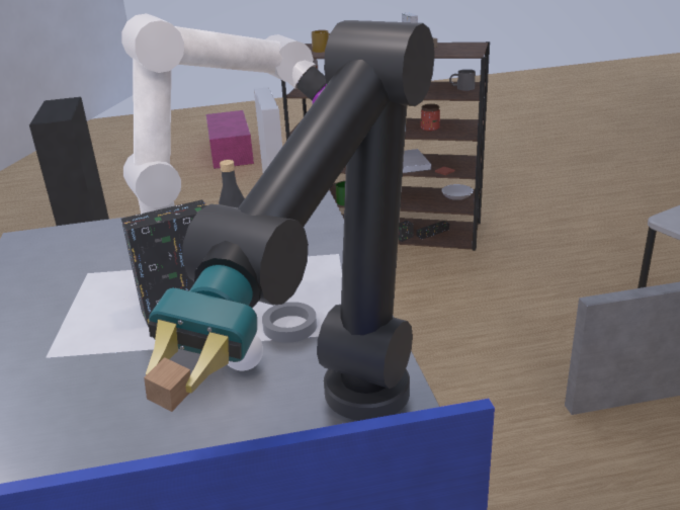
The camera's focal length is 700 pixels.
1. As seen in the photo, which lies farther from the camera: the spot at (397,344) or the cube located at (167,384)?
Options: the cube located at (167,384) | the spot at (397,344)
the spot at (397,344)
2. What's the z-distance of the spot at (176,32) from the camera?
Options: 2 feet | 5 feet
5 feet
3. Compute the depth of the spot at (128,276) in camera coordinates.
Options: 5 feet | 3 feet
5 feet
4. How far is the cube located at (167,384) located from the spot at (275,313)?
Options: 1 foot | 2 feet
2 feet
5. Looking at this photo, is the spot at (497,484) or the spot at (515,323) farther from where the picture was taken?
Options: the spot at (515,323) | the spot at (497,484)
the spot at (515,323)
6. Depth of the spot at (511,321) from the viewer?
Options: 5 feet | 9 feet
9 feet
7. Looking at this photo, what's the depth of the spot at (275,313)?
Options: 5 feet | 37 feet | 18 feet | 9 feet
5 feet
